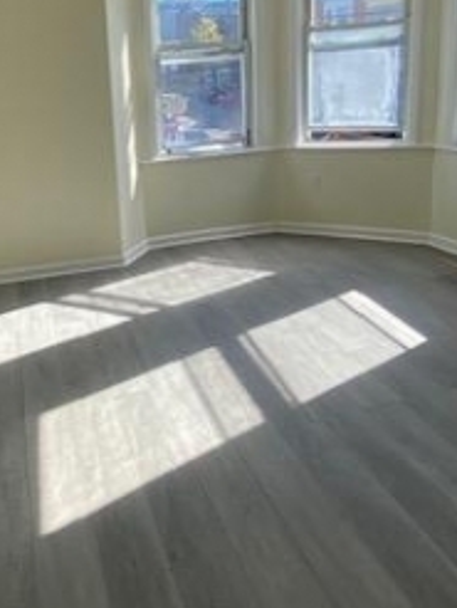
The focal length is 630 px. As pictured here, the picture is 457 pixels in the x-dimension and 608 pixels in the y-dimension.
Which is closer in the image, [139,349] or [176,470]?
[176,470]

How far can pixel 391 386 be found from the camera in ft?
9.25

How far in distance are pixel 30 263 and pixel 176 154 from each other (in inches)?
52.4

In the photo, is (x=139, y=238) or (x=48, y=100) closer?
(x=48, y=100)

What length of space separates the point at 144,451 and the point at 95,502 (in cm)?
30

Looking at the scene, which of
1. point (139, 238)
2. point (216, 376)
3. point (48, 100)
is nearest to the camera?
point (216, 376)

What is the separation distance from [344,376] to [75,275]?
2.03 m

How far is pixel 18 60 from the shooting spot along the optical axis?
11.8 ft

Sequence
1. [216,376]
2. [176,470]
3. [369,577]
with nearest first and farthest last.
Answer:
[369,577]
[176,470]
[216,376]

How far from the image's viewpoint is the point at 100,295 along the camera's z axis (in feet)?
12.6

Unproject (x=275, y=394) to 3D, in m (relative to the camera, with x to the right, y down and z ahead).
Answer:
(0.18, 0.35, 2.77)

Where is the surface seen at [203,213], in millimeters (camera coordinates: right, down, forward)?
(-204, -715, 4785)

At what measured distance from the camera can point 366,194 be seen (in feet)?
15.3

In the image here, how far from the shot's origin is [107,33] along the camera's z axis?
3711 mm

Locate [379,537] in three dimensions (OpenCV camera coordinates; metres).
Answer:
(0.43, 0.66, 2.04)

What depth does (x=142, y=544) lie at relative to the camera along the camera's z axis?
200cm

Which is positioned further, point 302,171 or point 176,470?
point 302,171

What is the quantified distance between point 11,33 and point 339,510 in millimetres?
3121

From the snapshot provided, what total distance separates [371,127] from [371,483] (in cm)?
301

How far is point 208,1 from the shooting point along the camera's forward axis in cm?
425

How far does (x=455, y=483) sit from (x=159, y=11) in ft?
11.4

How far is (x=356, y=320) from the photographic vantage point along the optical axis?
3438 mm

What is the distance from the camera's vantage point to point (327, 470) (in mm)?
2313
